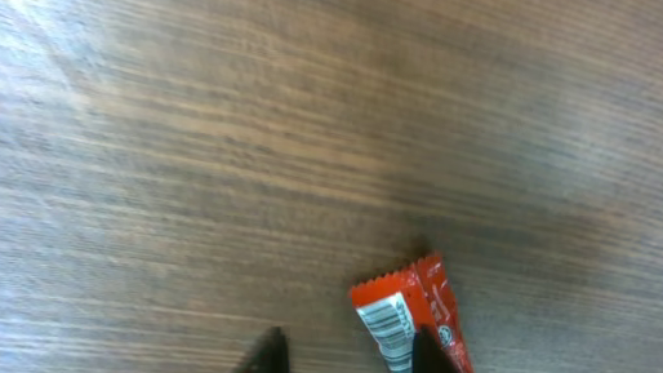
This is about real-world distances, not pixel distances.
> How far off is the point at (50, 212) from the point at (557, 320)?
179 mm
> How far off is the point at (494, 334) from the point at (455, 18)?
115 mm
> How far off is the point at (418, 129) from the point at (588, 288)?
97 mm
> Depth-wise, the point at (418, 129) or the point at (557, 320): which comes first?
the point at (418, 129)
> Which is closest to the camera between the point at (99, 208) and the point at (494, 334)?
the point at (99, 208)
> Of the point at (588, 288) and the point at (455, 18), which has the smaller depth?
the point at (455, 18)
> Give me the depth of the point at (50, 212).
121 mm
